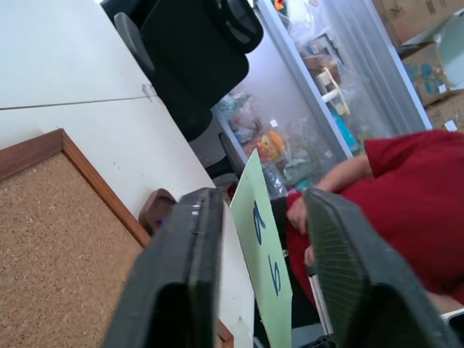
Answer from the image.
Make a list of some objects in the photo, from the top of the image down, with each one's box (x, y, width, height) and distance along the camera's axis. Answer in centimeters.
1. cork board: [0, 153, 141, 195]; 19.8 cm
2. brown wooden object: [138, 188, 38, 48]; 35.4 cm

